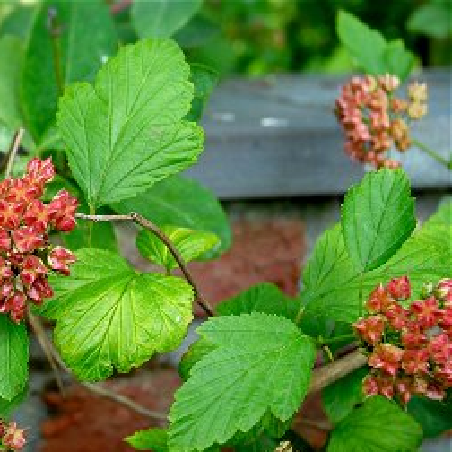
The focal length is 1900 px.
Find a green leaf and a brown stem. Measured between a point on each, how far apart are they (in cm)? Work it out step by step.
Green leaf: at (131, 122), depth ~ 70.0 cm
Brown stem: at (165, 243), depth ~ 70.1 cm
Offset across the image ~ 4.6 cm
Depth offset = 70.1 - 70.0 = 0.1 cm
Total distance = sqrt(offset across the image**2 + depth offset**2) = sqrt(4.6**2 + 0.1**2) = 4.6 cm
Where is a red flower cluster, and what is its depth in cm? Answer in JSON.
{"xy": [4, 239], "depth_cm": 64.7}
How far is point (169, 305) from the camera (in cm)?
67.8
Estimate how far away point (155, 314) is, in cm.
67.6
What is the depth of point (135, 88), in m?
0.70
